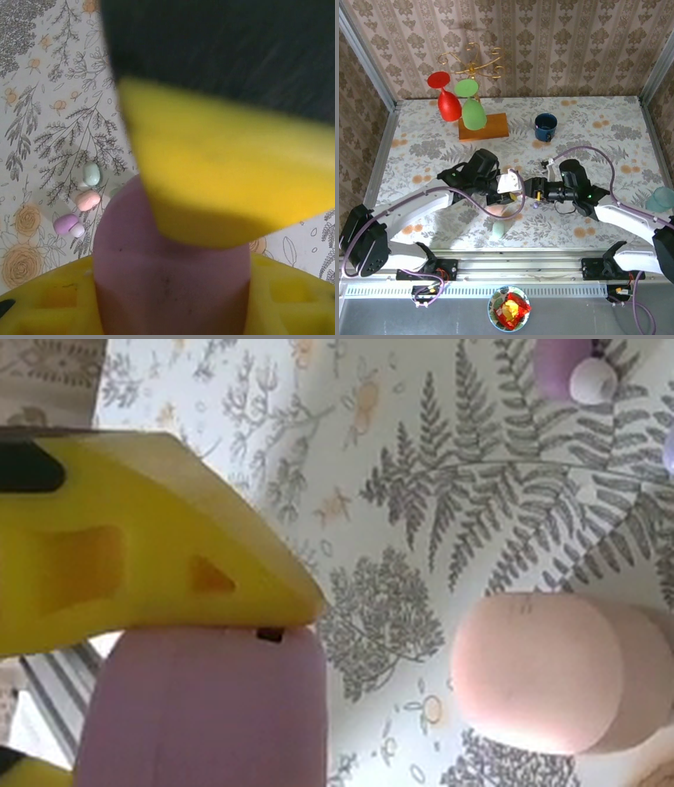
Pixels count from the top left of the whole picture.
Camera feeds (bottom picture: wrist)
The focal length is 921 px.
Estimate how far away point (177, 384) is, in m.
0.515
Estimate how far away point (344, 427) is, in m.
0.363
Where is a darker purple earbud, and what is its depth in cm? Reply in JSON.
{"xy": [569, 354], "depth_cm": 24.8}
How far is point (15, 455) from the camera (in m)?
0.103
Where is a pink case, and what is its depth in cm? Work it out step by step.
Position in the image: (569, 673)
Edges: (563, 593), (563, 755)
Apparent size = 755 - 593 = 162 px
Actual size ≈ 3.9 cm
Distance from the camera = focal length · actual size / apparent size = 921 · 3.9 / 162 = 22.2 cm
